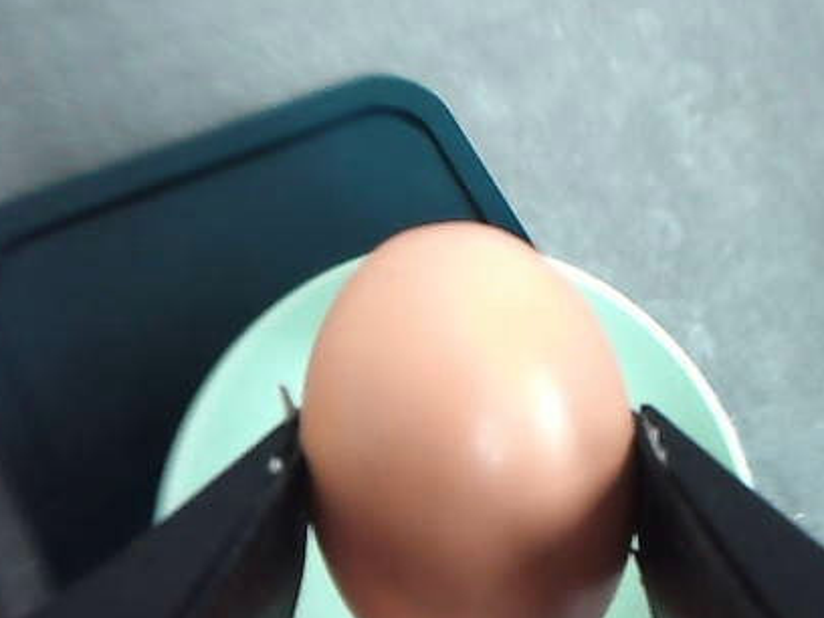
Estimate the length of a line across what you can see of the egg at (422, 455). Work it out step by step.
Physical size ≈ 3.9 cm
Edges: (305, 455), (633, 455)
Size in the image = 633 - 305 = 328 px
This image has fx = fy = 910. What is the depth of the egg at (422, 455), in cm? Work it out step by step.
Depth = focal length * physical size / size in the image = 910 * 3.9 / 328 = 10.8 cm
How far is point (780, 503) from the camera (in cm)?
29.0
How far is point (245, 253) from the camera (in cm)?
28.3
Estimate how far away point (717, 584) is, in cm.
9.0
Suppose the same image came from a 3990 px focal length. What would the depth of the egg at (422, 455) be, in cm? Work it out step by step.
Depth = focal length * physical size / size in the image = 3990 * 3.9 / 328 = 47.4 cm
